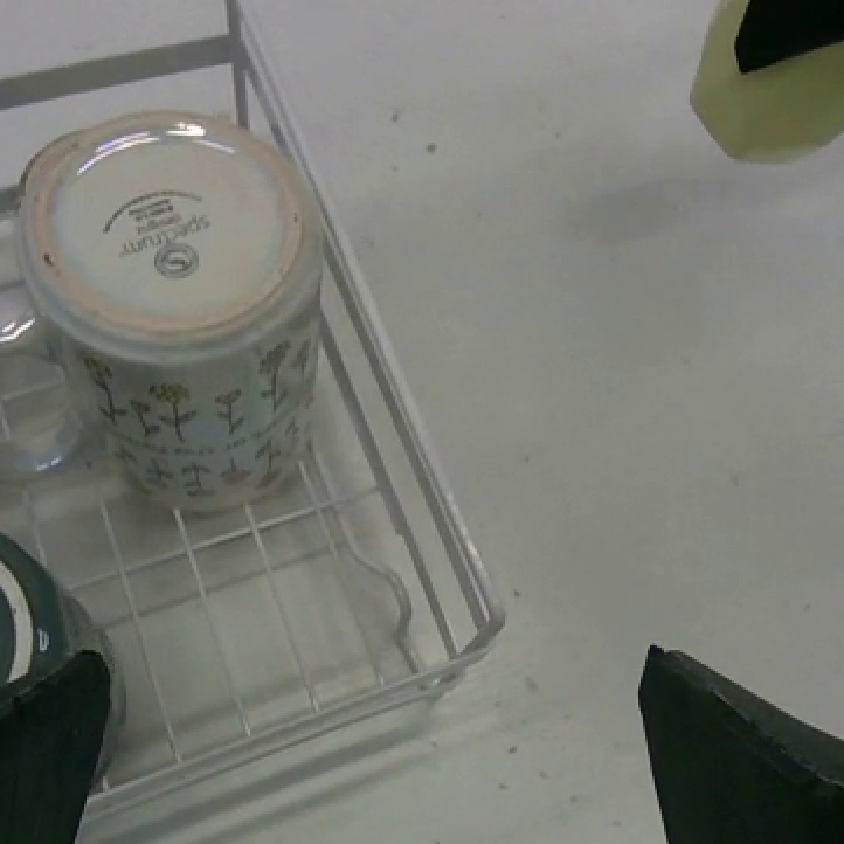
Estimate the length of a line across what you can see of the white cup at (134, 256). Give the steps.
True size ≈ 10.1 cm
Edges: (107, 442), (156, 114)
Size in the image = √((156 - 107)² + (442 - 114)²) = 332 px
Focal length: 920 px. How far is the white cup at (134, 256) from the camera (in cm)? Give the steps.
Depth = focal length · true size / size in the image = 920 · 10.1 / 332 = 28.0 cm
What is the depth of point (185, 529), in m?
0.397
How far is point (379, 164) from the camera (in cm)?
47.1
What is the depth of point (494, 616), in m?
0.286
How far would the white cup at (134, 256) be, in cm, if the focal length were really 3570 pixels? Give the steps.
Depth = focal length · true size / size in the image = 3570 · 10.1 / 332 = 108.6 cm
